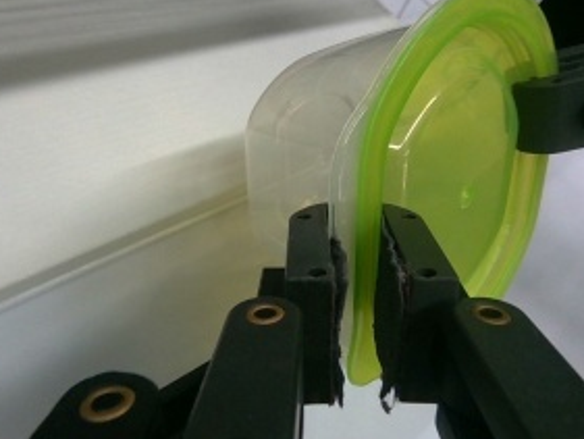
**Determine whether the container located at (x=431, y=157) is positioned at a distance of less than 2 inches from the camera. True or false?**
False

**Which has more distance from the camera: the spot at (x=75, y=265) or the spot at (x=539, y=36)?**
The spot at (x=75, y=265)

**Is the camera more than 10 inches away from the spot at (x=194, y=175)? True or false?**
False

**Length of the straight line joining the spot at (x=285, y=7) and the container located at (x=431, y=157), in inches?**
7.3 inches

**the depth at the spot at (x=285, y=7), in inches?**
10.9 inches

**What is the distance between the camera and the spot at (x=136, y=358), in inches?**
6.1 inches

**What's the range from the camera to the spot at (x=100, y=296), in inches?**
6.4 inches

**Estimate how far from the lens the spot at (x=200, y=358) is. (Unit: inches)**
6.4 inches

